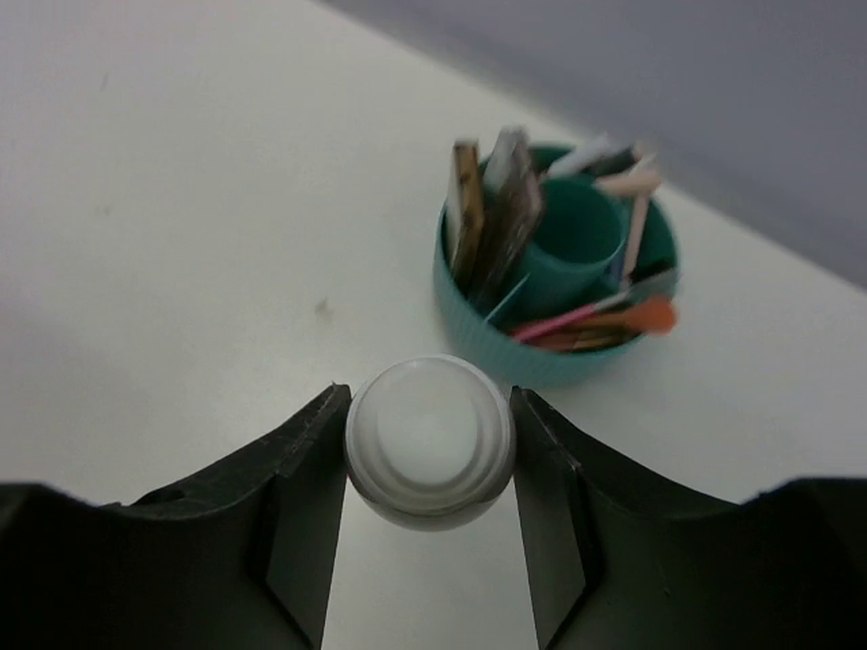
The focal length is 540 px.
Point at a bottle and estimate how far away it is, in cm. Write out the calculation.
Pixel: (428, 423)
Edge pixels: (422, 358), (438, 528)
Size in pixels = sqrt((438 - 422)^2 + (528 - 358)^2) = 171 px
Real size: about 4.1 cm
Distance = focal length * real size / size in pixels = 540 * 4.1 / 171 = 12.9 cm
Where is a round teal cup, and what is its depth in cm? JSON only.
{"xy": [519, 364], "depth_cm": 32.5}
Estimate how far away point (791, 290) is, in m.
0.433
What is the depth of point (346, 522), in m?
0.347
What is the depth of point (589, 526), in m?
0.069
